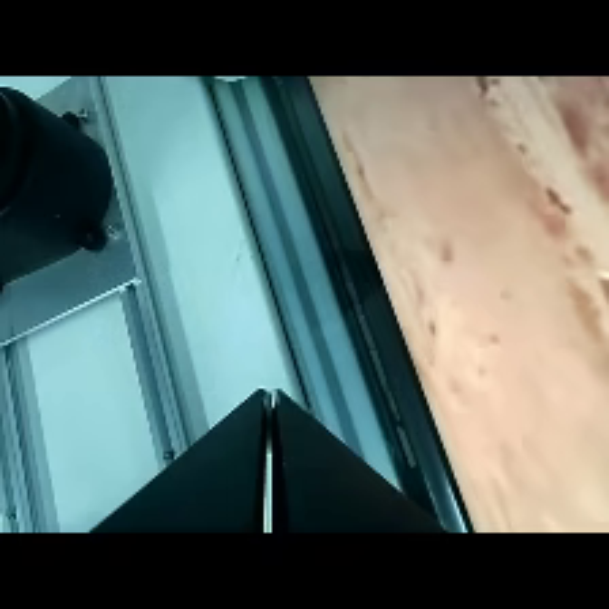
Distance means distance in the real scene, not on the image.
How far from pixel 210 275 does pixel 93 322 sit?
4.05 inches

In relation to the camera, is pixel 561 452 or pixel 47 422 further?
pixel 47 422

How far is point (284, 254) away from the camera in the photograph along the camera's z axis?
1.354 feet

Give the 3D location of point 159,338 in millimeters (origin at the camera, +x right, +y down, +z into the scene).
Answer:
(-74, 2, 439)

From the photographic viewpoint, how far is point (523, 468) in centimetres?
32.8

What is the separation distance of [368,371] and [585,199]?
15.1 cm

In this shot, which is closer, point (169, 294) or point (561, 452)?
point (561, 452)

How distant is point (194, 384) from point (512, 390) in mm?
202

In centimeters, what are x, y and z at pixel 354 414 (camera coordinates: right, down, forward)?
(5.4, 4.7, 37.3)

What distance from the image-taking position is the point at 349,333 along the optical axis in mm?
384

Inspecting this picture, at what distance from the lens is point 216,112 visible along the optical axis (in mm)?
458

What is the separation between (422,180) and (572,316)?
118mm

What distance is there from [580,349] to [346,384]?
0.128 meters

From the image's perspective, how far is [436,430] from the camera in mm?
355

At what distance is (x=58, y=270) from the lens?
0.480 meters

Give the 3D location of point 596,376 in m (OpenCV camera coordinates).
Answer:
(0.171, 0.021, 0.321)

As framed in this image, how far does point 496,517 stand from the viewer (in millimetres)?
330

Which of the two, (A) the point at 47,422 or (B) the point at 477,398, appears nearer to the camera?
(B) the point at 477,398

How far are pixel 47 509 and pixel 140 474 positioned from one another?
0.273 feet

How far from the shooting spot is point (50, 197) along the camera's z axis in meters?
0.426

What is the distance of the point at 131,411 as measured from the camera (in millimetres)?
441
